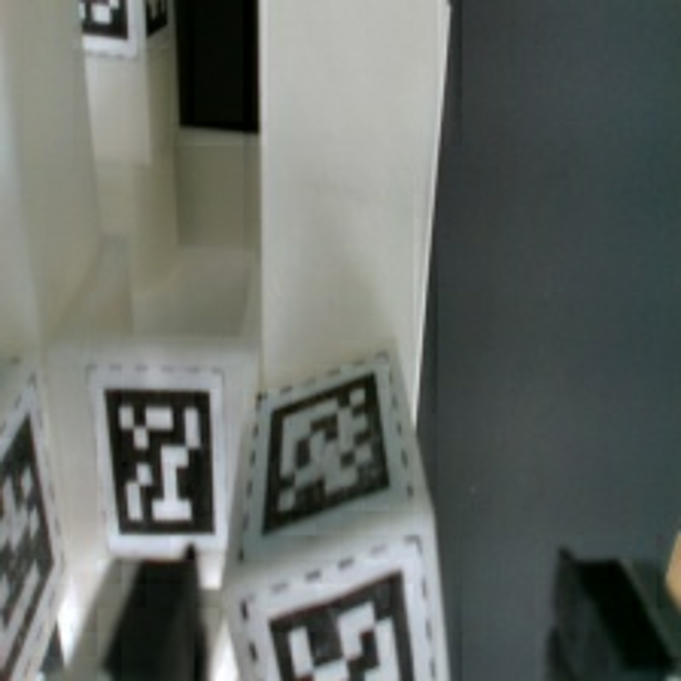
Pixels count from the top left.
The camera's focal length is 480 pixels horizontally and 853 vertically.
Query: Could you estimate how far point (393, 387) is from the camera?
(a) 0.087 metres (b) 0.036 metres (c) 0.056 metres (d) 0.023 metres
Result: a
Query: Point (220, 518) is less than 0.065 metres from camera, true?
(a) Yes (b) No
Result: b
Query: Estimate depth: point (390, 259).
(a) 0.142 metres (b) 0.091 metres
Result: b
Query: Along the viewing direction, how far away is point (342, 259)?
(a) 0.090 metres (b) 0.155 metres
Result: a
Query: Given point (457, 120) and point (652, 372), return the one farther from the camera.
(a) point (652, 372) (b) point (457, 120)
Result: a
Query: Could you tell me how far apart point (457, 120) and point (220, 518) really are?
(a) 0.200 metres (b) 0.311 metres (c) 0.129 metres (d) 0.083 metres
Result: c
